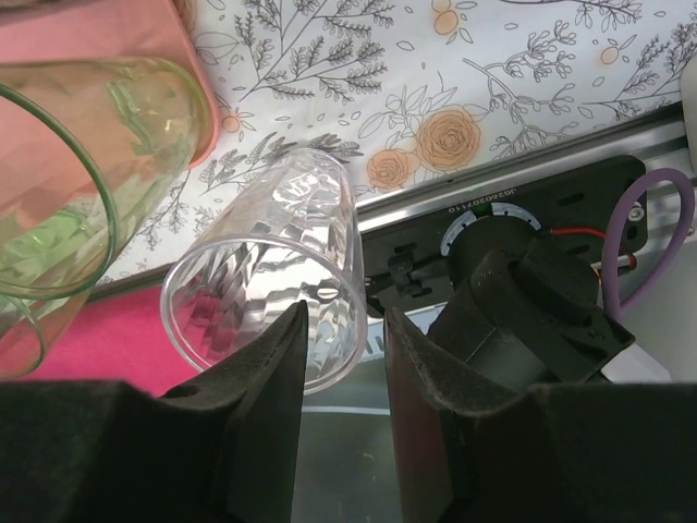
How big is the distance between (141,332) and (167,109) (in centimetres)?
17.7

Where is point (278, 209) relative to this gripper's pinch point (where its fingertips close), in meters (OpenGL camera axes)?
(-0.028, 0.040, -0.026)

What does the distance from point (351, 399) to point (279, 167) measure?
0.784 ft

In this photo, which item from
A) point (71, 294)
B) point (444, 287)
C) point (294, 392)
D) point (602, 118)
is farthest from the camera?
point (444, 287)

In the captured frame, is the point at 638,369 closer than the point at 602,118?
Yes

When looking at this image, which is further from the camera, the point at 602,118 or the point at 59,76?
the point at 602,118

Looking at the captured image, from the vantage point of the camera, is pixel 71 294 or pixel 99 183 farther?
pixel 71 294

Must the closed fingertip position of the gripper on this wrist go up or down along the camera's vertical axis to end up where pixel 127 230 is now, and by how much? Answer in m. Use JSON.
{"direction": "up", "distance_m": 0.030}

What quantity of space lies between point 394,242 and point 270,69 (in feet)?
0.446

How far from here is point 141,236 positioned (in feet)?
1.034

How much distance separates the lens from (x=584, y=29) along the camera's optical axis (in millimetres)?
231

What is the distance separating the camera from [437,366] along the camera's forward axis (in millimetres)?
91

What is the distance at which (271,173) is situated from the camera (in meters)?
0.239

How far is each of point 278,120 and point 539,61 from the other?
0.156m

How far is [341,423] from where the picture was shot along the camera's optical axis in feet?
1.345

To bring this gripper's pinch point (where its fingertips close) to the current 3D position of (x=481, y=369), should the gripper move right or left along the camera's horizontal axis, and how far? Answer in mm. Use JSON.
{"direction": "right", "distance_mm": 57}

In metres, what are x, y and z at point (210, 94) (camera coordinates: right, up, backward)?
(-0.082, 0.097, -0.249)

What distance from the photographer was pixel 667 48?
0.768ft

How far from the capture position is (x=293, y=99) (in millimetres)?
259

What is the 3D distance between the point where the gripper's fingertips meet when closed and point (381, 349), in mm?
221

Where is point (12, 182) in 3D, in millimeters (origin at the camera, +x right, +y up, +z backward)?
(-154, 35, -193)

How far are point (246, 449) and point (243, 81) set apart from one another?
0.239 m

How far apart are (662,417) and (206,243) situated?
146 mm

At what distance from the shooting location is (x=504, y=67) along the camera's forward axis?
0.797 ft

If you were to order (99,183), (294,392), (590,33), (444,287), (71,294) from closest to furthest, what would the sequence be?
(294,392)
(99,183)
(71,294)
(590,33)
(444,287)

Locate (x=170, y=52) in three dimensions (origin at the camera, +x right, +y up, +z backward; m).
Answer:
(-0.103, 0.118, -0.242)

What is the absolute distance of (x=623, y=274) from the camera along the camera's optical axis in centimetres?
30.9
